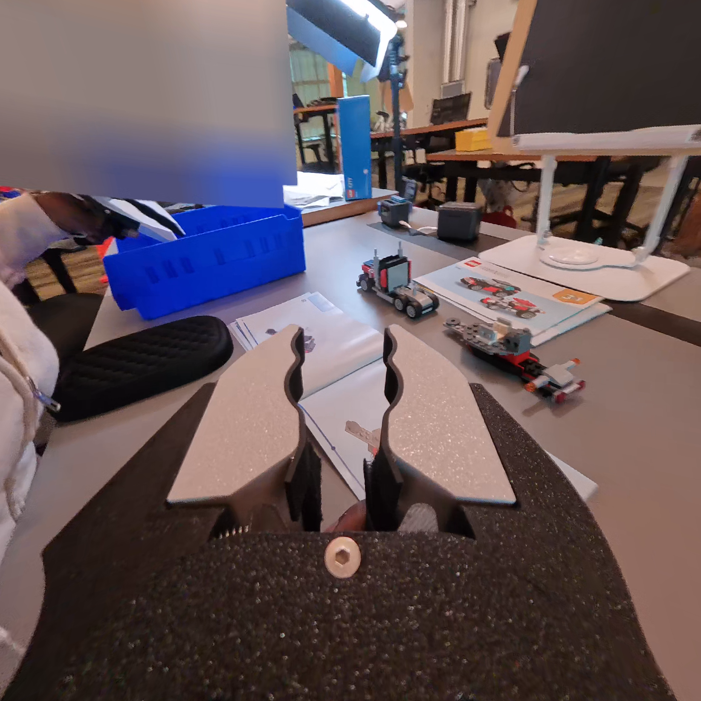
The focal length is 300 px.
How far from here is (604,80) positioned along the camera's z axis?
337 mm

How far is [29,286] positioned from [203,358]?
55.14 inches

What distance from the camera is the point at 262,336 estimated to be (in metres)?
0.38

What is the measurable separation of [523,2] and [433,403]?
599 mm

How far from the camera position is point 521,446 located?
0.07 metres

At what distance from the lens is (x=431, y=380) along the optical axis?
95mm

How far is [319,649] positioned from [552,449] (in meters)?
0.23

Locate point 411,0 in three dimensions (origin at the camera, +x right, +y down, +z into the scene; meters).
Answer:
(0.903, -5.167, 4.445)

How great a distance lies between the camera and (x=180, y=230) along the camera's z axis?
1.568 ft

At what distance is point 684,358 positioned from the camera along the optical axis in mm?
276

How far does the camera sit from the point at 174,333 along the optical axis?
371mm

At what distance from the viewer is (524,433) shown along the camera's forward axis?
0.08 m

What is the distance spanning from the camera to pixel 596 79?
342 mm

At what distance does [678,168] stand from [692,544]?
0.39 metres

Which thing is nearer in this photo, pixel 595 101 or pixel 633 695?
pixel 633 695

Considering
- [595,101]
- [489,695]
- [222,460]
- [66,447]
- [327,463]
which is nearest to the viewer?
[489,695]

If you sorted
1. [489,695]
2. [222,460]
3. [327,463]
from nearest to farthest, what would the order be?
[489,695]
[222,460]
[327,463]

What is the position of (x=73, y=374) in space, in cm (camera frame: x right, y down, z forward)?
(-29.6, 2.5, 32.3)

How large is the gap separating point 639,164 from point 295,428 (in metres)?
2.10

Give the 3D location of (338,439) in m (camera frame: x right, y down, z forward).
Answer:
(-0.010, 0.071, 0.244)

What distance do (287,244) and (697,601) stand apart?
52.2cm

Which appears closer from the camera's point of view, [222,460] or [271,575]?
[271,575]

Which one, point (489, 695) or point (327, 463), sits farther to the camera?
point (327, 463)
